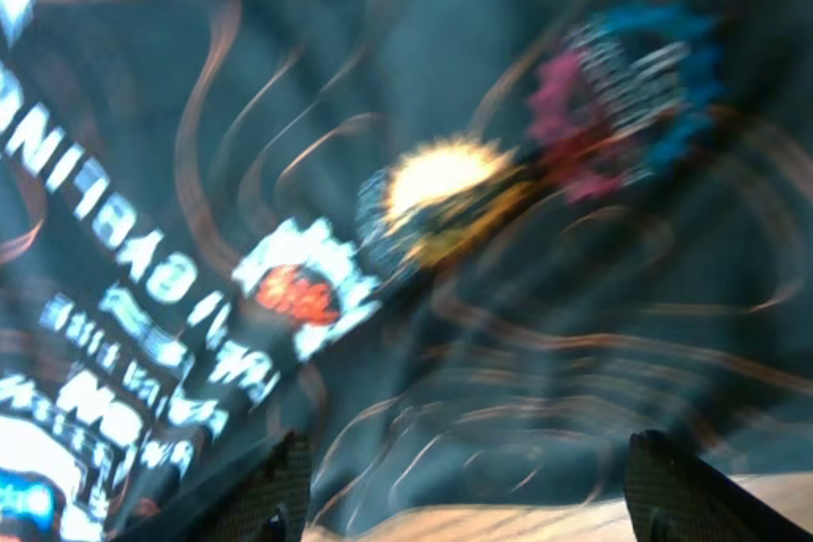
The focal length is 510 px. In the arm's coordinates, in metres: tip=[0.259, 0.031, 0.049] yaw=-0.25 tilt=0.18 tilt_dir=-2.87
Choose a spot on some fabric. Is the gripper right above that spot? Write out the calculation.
Fabric: pixel (468, 229)
Where the gripper would land: (499, 293)
Offset right in the image ≈ -0.009 m
Offset up in the image ≈ 0.018 m
Image right, in the arm's axes = (cos(yaw), sin(yaw)) = (cos(-0.25), sin(-0.25)) = (0.969, -0.247)
Image up, in the arm's axes = (-sin(yaw), cos(yaw)) = (0.247, 0.969)
Move = offset right × image right + offset up × image up = -0.009 × (0.969, -0.247) + 0.018 × (0.247, 0.969) = (-0.004, 0.020) m
New position = tip + move = (0.259, 0.031) + (-0.004, 0.020) = (0.255, 0.051) m
Distance to move = √((-0.004)² + 0.020²) = 0.02040 m
Lined up (within 0.02 m)? 0.02040 ≥ 0.02, so no
